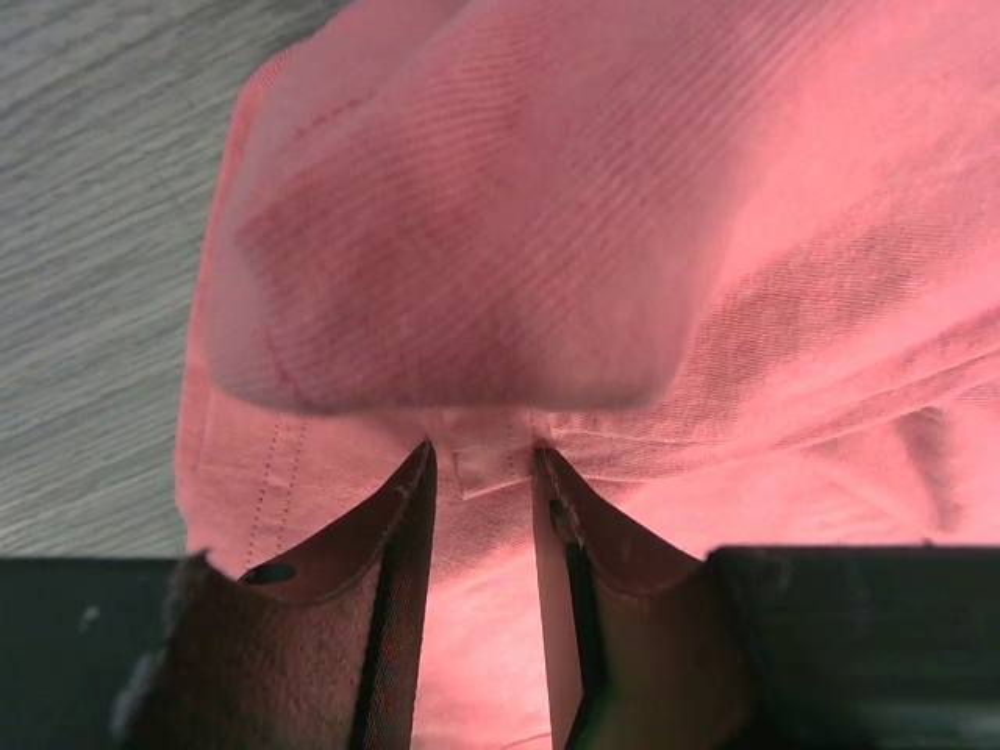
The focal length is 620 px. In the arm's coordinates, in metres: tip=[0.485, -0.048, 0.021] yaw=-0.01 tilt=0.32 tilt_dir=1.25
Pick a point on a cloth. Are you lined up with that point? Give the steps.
Cloth: pixel (675, 241)
Where the gripper would land: (486, 448)
Error right in the picture ≈ 0.033 m
Error up in the picture ≈ 0.056 m
Picture right, in the arm's axes = (cos(yaw), sin(yaw)) = (cos(-0.01), sin(-0.01)) = (1.000, -0.010)
Picture up, in the arm's axes = (-sin(yaw), cos(yaw)) = (0.010, 1.000)
Move = error right × picture right + error up × picture up = 0.033 × (1.000, -0.010) + 0.056 × (0.010, 1.000) = (0.034, 0.056) m
Goal = tip + move = (0.485, -0.048) + (0.034, 0.056) = (0.519, 0.008) m
Distance to move = √(0.034² + 0.056²) = 0.066 m
Lined up (within 0.02 m)? 0.066 ≥ 0.02, so no
